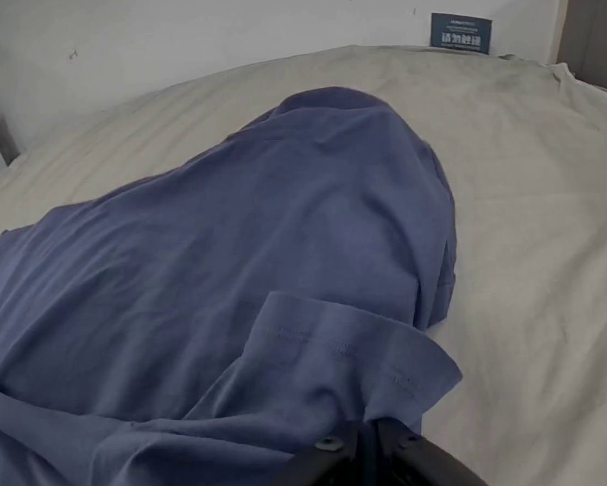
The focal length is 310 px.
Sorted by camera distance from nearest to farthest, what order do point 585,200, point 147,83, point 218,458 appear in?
1. point 218,458
2. point 585,200
3. point 147,83

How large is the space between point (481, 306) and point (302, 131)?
18.6 cm

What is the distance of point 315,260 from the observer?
178 millimetres

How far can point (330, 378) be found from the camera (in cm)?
12.2

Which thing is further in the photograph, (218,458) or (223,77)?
(223,77)

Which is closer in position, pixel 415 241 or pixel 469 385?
pixel 469 385

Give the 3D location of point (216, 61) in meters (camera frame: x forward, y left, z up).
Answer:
(0.858, 0.292, 0.565)

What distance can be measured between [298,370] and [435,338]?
0.073m

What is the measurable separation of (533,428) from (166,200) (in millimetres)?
309

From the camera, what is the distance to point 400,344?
0.118 m

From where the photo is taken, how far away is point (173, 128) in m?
0.450

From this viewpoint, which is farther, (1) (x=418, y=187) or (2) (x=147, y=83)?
(2) (x=147, y=83)

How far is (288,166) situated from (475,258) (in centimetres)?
15.0

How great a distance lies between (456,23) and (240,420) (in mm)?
997

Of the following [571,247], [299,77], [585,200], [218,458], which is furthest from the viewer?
[299,77]

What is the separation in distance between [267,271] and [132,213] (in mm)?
171

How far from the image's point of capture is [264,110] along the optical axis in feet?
1.360

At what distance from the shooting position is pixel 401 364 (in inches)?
4.49

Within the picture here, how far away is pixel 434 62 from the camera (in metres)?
0.542

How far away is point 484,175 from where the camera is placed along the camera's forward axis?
23.0 centimetres

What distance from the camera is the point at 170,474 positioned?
0.367 ft

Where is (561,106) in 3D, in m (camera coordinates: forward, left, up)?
(0.327, -0.368, 0.228)

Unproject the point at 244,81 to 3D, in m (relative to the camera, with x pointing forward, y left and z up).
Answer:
(0.597, 0.135, 0.338)
